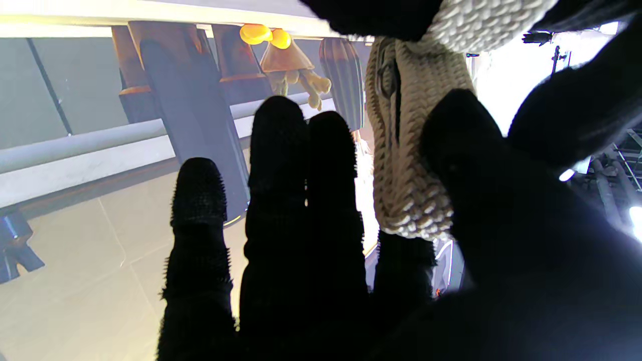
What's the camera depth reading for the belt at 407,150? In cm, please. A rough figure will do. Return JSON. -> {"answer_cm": 9}
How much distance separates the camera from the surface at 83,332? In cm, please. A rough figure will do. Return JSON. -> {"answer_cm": 26}
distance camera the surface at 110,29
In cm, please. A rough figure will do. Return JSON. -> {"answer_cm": 27}
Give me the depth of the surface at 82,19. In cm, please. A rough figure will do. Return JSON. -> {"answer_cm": 25}
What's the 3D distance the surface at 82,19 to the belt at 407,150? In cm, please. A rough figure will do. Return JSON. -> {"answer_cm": 33}
